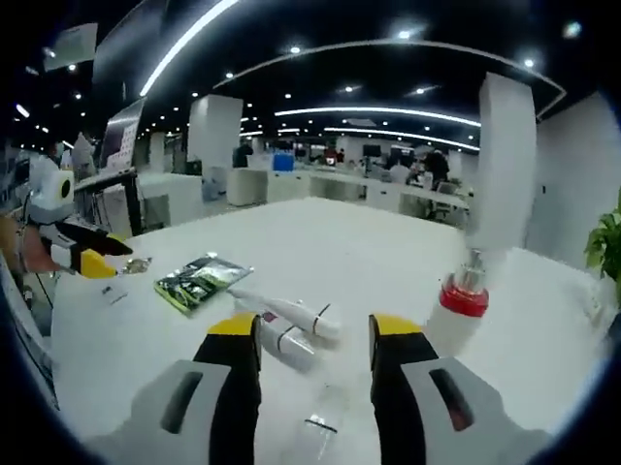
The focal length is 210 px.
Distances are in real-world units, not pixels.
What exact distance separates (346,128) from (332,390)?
17.643ft

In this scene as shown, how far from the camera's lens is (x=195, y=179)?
5.945 ft

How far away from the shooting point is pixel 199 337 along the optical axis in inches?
7.62

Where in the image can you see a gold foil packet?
[136, 263]

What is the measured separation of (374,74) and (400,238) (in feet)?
11.589

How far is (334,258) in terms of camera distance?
1.437 ft

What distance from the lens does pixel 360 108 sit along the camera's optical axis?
405.3 cm

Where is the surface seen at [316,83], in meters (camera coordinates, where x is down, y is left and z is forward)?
(-2.966, -0.054, 3.451)

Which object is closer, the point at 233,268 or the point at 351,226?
the point at 233,268

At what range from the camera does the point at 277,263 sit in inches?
15.54

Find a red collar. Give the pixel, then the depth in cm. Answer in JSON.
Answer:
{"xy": [463, 305], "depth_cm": 9.8}

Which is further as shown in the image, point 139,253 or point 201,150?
point 201,150

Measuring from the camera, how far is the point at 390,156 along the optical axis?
15.343 feet

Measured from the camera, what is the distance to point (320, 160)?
16.414ft

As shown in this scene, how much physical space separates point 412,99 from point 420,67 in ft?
3.860

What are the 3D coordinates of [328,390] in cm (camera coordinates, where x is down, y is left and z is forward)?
(15.9, -1.4, 15.3)

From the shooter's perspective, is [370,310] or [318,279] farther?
[318,279]

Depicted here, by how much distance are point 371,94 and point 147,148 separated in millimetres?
5222

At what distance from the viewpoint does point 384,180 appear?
3353mm

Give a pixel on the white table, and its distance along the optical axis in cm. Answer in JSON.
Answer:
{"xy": [349, 242], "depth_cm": 53.0}
